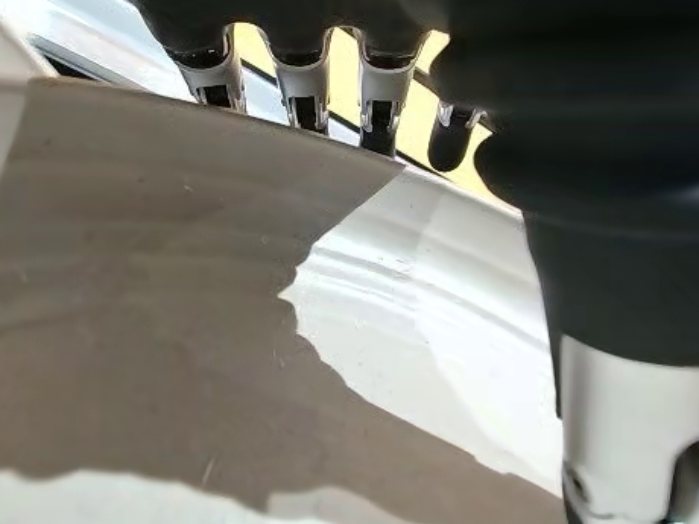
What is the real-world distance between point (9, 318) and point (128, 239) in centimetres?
3.1

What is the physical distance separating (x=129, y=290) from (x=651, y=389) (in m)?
0.113

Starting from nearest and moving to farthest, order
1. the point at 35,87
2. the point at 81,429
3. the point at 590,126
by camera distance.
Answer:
1. the point at 590,126
2. the point at 35,87
3. the point at 81,429

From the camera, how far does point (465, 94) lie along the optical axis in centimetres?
5.5

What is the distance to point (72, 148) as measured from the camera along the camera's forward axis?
0.081 meters

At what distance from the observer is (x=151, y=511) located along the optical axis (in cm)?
9.1

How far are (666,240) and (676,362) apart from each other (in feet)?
0.056

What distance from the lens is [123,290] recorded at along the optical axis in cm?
12.2

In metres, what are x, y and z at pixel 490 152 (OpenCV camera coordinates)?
(0.019, -0.015, 0.065)

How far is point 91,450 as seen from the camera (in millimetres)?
96

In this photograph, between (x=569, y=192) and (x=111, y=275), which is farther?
(x=111, y=275)

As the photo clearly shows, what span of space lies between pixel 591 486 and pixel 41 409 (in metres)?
0.108

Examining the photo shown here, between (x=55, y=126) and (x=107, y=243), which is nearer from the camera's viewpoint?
(x=55, y=126)

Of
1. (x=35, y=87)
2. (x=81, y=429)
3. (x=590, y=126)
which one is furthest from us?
(x=81, y=429)

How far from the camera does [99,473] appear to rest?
94 mm

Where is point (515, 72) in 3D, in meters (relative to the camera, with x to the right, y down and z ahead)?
(0.019, -0.021, 0.055)

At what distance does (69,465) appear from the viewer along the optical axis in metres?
0.093

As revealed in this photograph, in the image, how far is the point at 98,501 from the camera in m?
0.091

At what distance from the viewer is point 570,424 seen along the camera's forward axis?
79 millimetres

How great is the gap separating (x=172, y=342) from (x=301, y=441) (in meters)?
0.042

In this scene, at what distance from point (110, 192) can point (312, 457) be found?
0.248ft

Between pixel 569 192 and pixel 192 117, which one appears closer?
pixel 569 192

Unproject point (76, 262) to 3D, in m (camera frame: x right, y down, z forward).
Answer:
(-0.065, 0.000, 0.112)
